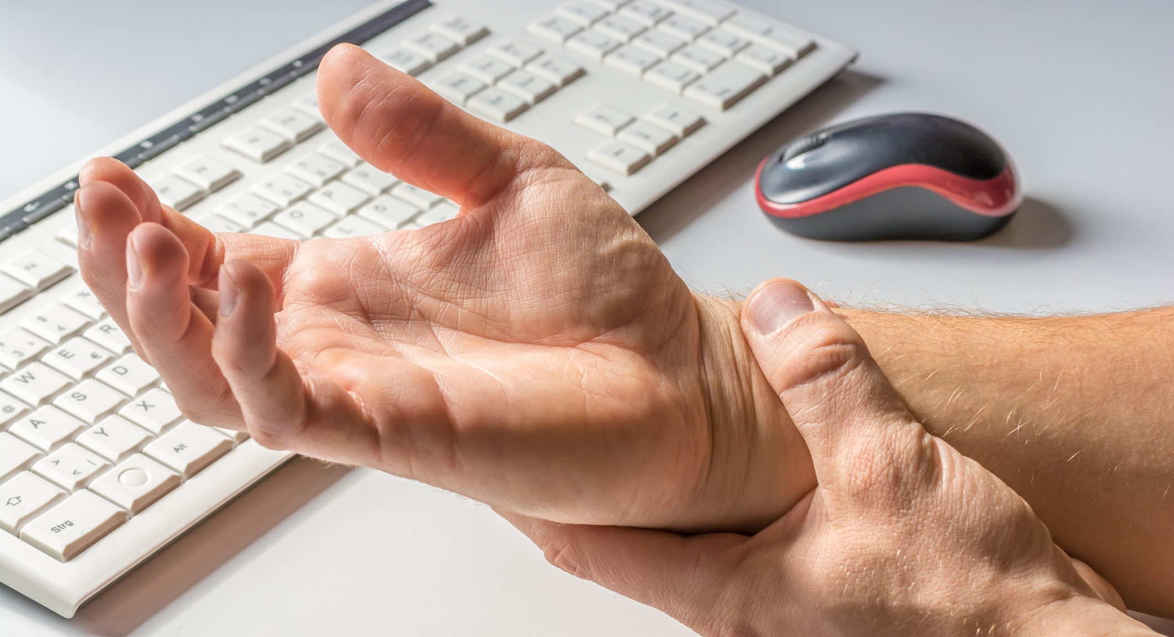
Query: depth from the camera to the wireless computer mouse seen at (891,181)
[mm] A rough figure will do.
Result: 475 mm
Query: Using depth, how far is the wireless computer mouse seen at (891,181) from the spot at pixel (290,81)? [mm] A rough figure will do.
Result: 215 mm
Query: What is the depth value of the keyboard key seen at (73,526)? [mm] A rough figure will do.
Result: 362 mm
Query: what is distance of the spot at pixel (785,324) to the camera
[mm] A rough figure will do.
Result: 388 mm
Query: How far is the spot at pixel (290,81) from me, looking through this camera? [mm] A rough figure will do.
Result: 518 mm
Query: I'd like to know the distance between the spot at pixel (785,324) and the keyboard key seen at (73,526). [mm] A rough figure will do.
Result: 191 mm
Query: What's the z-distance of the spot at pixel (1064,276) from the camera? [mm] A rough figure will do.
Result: 480 mm
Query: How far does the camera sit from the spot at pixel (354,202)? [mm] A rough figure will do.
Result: 462 mm
